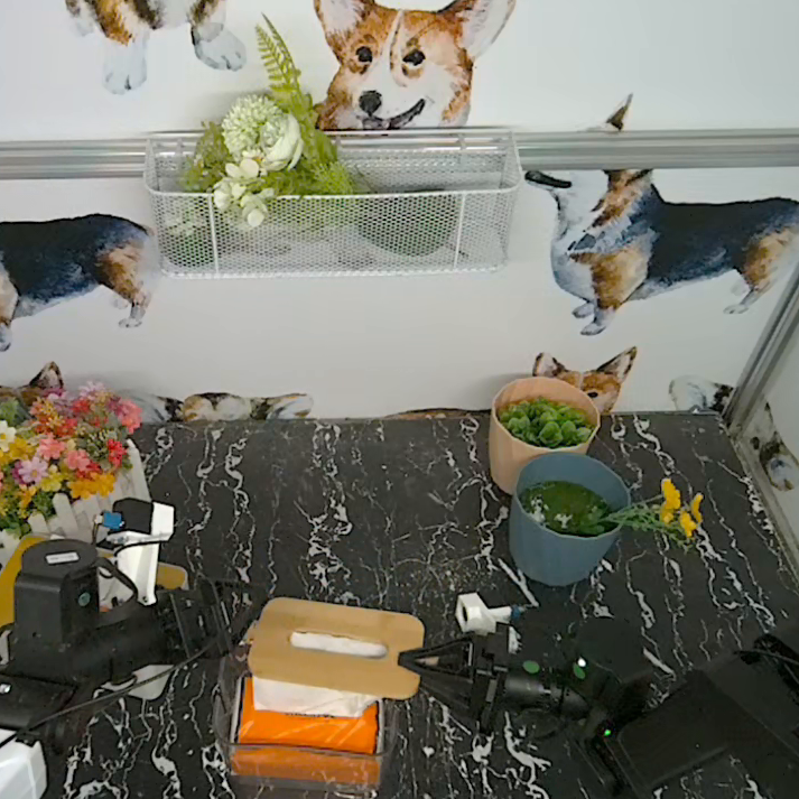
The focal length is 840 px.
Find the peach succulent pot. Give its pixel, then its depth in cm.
(528, 417), 106.9 cm
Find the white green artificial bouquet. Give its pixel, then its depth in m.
(262, 147), 0.801 m
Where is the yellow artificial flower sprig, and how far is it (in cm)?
(663, 513), 93.5 cm
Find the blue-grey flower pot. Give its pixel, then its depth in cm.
(560, 526), 103.1 cm
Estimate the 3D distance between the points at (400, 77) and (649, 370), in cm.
57.8
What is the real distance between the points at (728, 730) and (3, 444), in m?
0.78
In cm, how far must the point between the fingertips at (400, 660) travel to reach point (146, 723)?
31.0
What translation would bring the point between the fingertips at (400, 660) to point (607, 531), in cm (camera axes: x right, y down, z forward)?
25.5, -12.2, 13.6
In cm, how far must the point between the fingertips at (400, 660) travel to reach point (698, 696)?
31.7
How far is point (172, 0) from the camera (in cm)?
84.3
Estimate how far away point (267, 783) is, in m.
0.90
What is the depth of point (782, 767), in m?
0.52
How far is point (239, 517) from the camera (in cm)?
112.9
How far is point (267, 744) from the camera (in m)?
0.85
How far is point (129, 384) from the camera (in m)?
1.21
